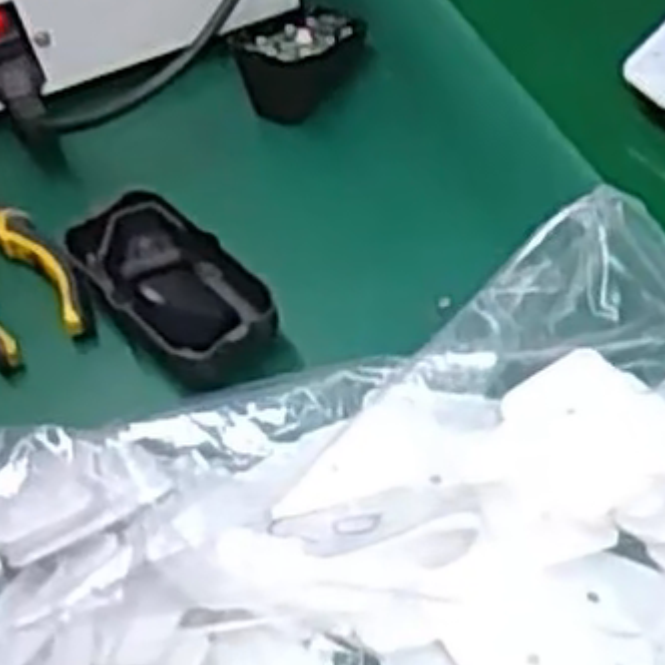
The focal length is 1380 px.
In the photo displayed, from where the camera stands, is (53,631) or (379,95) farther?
(379,95)

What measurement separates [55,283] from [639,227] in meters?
0.264

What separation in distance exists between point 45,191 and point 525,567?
0.329 metres

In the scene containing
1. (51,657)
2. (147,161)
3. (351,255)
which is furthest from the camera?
(147,161)

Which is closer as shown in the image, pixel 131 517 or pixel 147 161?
pixel 131 517

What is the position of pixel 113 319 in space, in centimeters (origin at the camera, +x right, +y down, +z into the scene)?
(-9.7, -0.5, 63.2)

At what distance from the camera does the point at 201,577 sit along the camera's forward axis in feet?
1.679

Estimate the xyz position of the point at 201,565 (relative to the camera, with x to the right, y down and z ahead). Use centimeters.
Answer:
(-4.9, 8.7, 51.5)

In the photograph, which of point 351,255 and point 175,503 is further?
point 351,255

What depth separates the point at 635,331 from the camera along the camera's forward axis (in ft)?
1.838

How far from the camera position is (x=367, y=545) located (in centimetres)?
51.0

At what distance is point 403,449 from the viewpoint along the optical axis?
0.535 meters

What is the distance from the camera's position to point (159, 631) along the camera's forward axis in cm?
49.8

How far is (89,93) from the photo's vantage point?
28.29 inches

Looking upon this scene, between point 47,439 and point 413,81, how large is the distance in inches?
11.37

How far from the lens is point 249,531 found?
52.2 cm

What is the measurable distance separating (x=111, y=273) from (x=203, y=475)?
0.443 feet

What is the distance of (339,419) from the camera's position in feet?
1.819

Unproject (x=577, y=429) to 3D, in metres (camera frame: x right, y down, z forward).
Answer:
(0.092, 0.036, 0.512)

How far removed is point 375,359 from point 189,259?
0.107m

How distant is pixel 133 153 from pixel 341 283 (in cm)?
14.7

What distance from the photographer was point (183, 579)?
51.2 cm

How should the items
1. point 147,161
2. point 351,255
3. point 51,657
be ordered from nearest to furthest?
point 51,657
point 351,255
point 147,161
